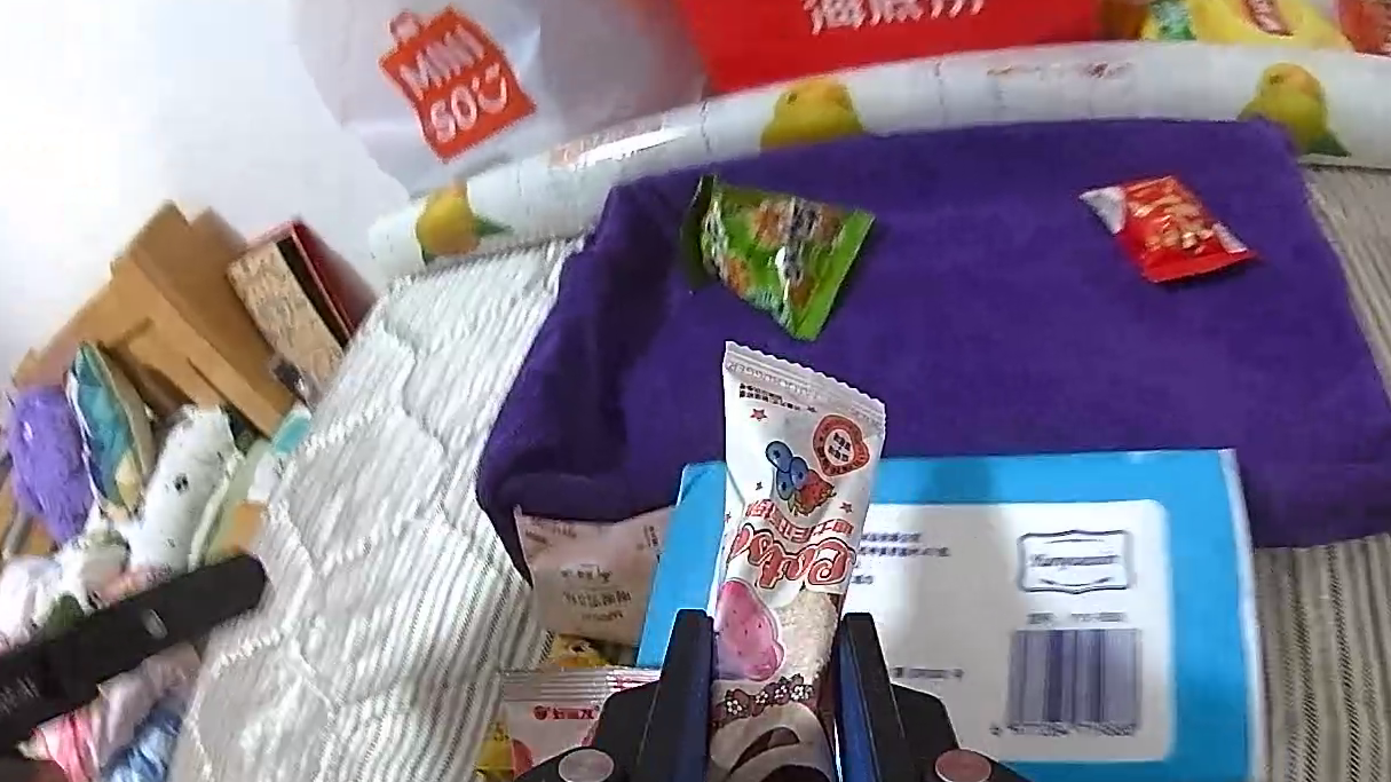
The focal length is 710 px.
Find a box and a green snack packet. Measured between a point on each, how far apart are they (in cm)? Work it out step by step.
Box: pixel (1075, 602), depth: about 14.8 cm
Green snack packet: pixel (782, 251), depth: about 29.5 cm
Difference in the image plane: about 13.7 cm
Depth difference = 29.5 - 14.8 = 14.7 cm
Straight-line distance = sqrt(difference in the image plane^2 + depth difference^2) = sqrt(13.7^2 + 14.7^2) = 20.1 cm
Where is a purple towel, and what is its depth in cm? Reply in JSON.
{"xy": [992, 313], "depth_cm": 28.1}
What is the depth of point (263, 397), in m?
0.76
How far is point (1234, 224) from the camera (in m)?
0.26
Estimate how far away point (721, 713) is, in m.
0.10
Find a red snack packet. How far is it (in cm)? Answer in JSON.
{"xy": [1158, 220], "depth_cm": 25.8}
